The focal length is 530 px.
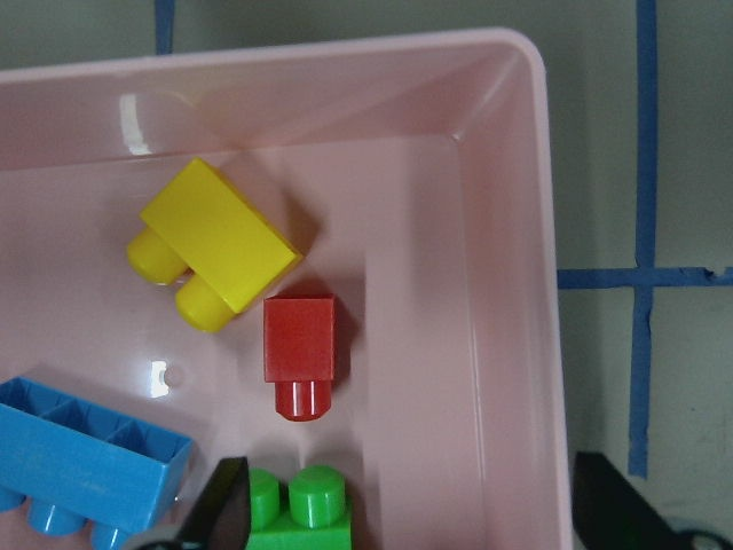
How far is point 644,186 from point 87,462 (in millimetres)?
298

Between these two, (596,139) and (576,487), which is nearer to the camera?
(576,487)

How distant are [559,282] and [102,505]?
241mm

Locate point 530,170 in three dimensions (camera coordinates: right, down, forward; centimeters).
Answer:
(5.1, -3.3, 17.3)

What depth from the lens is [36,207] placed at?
0.870 feet

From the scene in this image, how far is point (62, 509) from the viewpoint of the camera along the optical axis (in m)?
0.24

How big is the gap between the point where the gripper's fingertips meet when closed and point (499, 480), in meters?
0.10

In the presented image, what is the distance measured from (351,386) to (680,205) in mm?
191

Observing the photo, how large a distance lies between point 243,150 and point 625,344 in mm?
218

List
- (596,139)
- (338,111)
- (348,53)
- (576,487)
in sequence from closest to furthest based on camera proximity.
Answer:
(576,487), (348,53), (338,111), (596,139)

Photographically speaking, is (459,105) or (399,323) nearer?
(459,105)

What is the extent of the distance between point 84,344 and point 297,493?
13.1cm

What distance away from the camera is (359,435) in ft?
0.89

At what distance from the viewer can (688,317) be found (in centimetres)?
27.1

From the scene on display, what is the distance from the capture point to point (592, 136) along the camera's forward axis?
0.27m

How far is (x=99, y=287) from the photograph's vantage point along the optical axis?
26.7cm

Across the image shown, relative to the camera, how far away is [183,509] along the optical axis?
0.27 metres

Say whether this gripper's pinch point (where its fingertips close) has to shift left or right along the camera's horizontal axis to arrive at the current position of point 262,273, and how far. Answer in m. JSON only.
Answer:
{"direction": "left", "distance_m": 0.061}

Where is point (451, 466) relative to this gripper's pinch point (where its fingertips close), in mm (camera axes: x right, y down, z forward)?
(29, 40, 112)

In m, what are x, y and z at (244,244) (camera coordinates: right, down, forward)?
(-0.058, -0.012, 0.238)

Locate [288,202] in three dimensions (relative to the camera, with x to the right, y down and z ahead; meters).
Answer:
(-0.043, -0.035, 0.266)

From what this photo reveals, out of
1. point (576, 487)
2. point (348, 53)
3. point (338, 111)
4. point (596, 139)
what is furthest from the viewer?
point (596, 139)

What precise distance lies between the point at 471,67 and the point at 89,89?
0.13 meters

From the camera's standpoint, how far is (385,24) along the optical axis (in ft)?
0.87

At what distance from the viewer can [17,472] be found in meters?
0.24

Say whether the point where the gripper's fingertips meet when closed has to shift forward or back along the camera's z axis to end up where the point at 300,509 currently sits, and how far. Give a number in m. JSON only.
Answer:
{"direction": "forward", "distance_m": 0.087}

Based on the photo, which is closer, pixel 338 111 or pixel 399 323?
pixel 338 111
